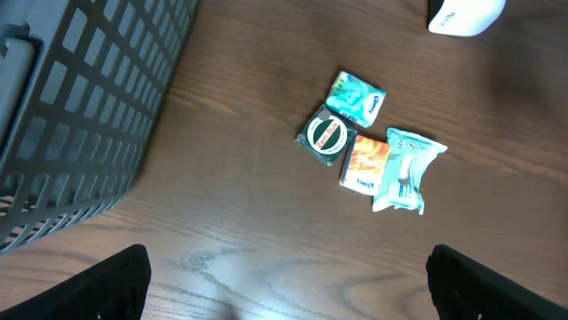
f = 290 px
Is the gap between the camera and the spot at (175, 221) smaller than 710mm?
yes

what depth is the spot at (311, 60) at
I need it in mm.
436

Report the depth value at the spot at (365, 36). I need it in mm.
445

